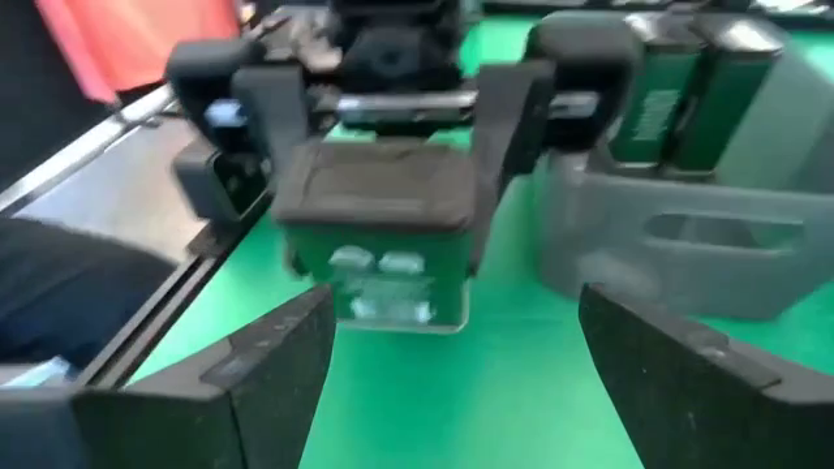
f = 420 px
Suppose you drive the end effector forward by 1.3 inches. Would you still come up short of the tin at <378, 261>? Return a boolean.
false
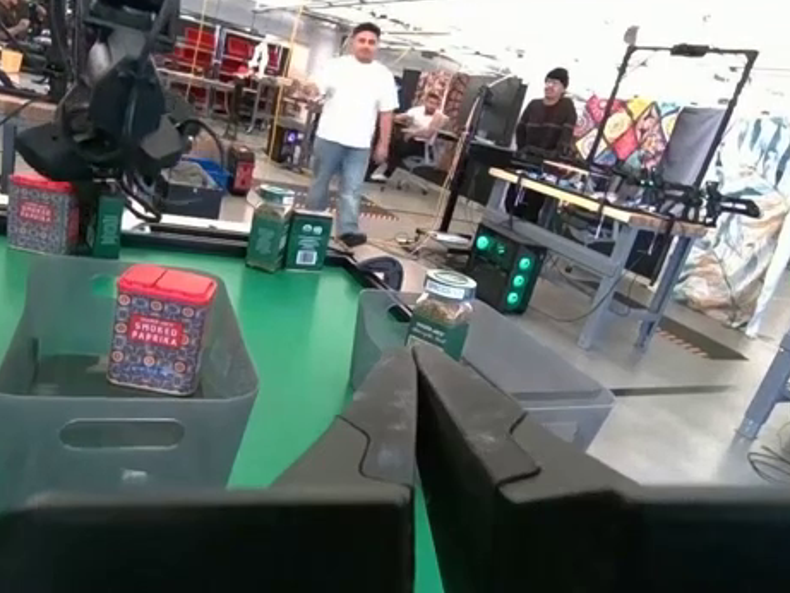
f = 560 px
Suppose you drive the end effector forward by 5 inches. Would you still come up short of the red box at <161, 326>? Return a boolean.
true
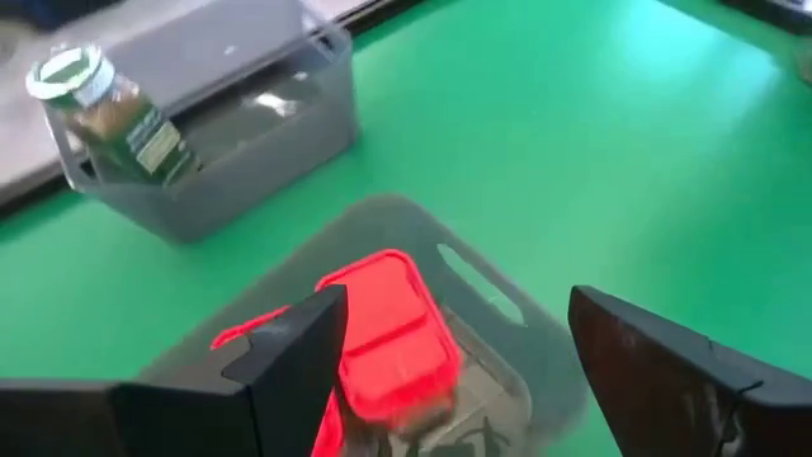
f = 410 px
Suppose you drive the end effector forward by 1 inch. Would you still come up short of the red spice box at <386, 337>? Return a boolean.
true
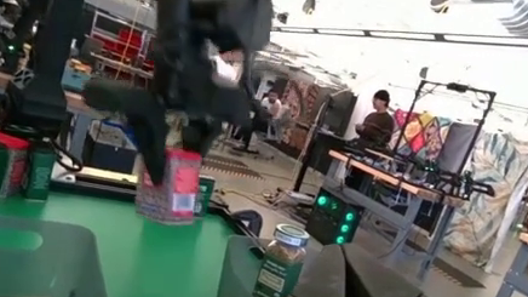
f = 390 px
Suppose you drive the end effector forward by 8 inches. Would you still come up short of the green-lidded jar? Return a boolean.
true
